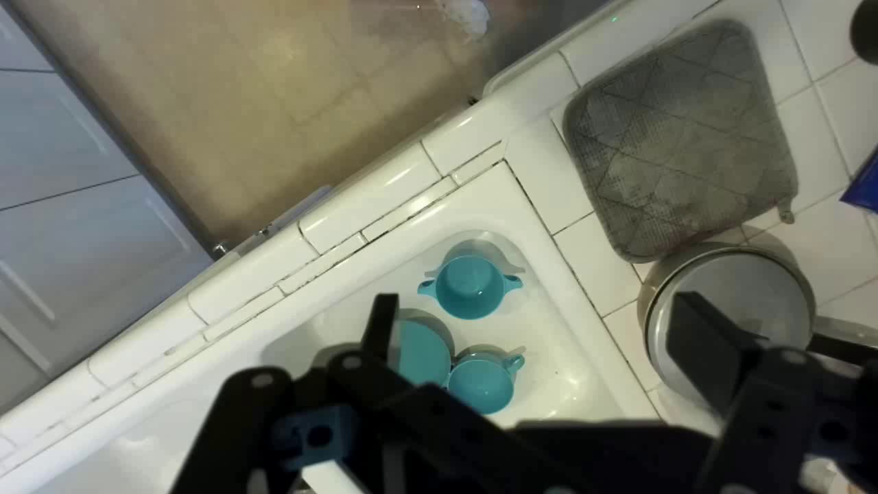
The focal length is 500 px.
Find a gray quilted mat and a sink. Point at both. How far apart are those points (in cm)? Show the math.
Gray quilted mat: at (682, 143), depth ≈ 48.9 cm
Sink: at (504, 199), depth ≈ 52.0 cm
Offset in the image plane ≈ 17.6 cm
Depth offset = 52.0 - 48.9 = 3.1 cm
Distance = √(offset in the image plane² + depth offset²) = √(17.6² + 3.1²) = 17.9 cm
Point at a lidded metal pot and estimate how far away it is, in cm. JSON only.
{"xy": [761, 291], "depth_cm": 47.3}
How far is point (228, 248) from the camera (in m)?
1.59
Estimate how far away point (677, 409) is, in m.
0.58
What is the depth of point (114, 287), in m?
1.09
